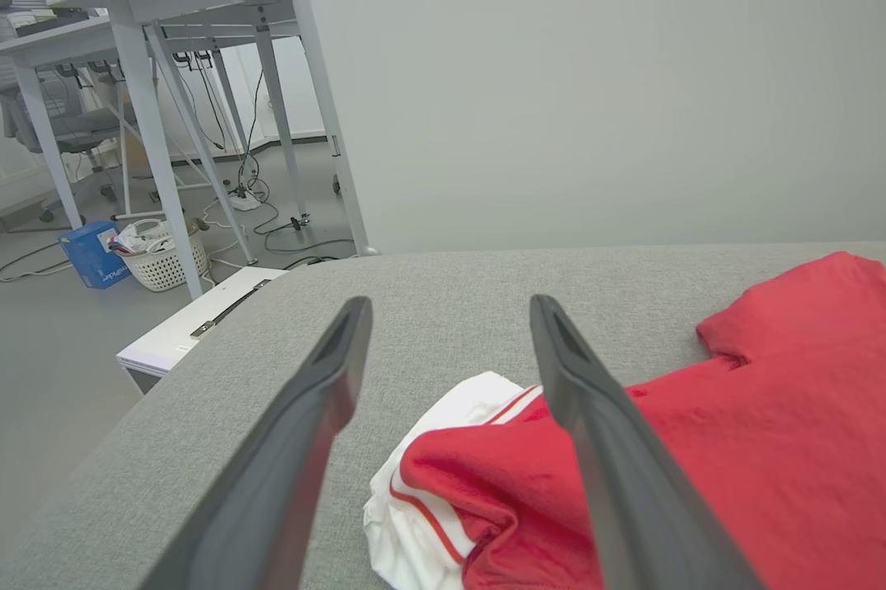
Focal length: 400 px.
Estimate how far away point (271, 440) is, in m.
0.064
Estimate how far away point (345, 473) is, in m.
0.230
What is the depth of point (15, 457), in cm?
78.0
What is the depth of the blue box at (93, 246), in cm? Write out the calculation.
Physical size ~ 21.0 cm
Opposite edges: (83, 226), (112, 283)
Apparent size = sqrt((112 - 83)**2 + (283 - 226)**2) = 64 px
Distance = focal length * physical size / apparent size = 400 * 21.0 / 64 = 131.2 cm
